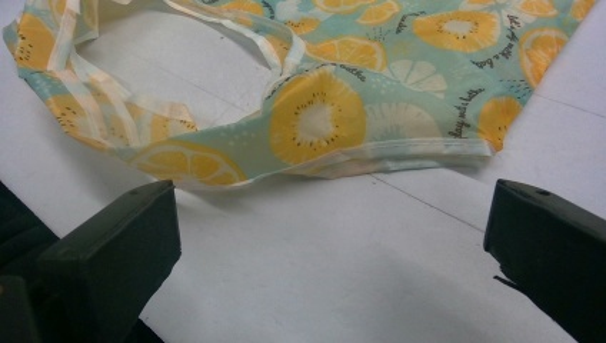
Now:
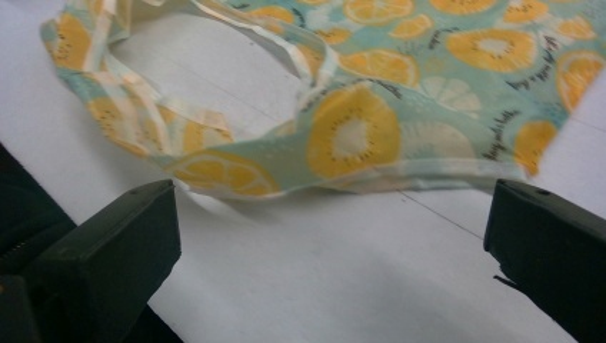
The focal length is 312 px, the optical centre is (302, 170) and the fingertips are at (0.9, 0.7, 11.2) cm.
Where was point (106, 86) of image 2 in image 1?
[67, 84]
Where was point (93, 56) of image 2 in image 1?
[58, 56]
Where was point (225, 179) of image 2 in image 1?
[190, 169]
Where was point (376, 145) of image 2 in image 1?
[341, 128]
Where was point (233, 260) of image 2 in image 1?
[205, 251]
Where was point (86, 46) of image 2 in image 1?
[50, 46]
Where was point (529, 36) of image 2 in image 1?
[493, 16]
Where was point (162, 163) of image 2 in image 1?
[124, 156]
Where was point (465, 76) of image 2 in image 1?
[431, 58]
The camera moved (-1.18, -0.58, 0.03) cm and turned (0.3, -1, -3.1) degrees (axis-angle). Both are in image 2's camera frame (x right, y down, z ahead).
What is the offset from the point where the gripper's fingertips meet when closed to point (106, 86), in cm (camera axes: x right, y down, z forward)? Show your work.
Match in image 1: (67, 84)
Lens distortion: small
Corrected for the turn = (67, 84) rotated by (-0.3, 1, 3.1) degrees = (81, 75)
Shift in x = 81 - 106 = -25 px
Pixels from centre = 81 - 302 = -221 px
Depth = (focal length * move right - pixels from centre * move ahead) / shift = (312 * (-1.18) - (-221) * 0.03) / (-25) = (-368.16 - (-6.63)) / (-25) = -361.53 / (-25) = 14.5 cm
Right of the camera ≈ -9.3 cm
Down from the camera ≈ -3.9 cm
From the fingertips = (right, down, depth) - fingertips = (-9.3, -3.9, 14.5) - (0.9, 0.7, 11.2) = (-10.2, -4.6, 3.3) cm
Would closing now pinch that exact spot? no
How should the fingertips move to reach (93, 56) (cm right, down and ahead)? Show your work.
Match in image 1: (58, 56)
Lens distortion: small
Corrected for the turn = (58, 56) rotated by (-0.3, 1, 3.1) degrees = (73, 47)
Shift in x = 73 - 93 = -20 px
Pixels from centre = 73 - 302 = -229 px
Depth = (focal length * move right - pixels from centre * move ahead) / shift = (312 * (-1.18) - (-229) * 0.03) / (-20) = (-368.16 - (-6.87)) / (-20) = -361.29 / (-20) = 18.1 cm
Right of the camera ≈ -12.3 cm
Down from the camera ≈ -6.7 cm
From the fingertips = (right, down, depth) - fingertips = (-12.3, -6.7, 18.1) - (0.9, 0.7, 11.2) = (-13.2, -7.4, 6.9) cm
Would closing now pinch that exact spot? no
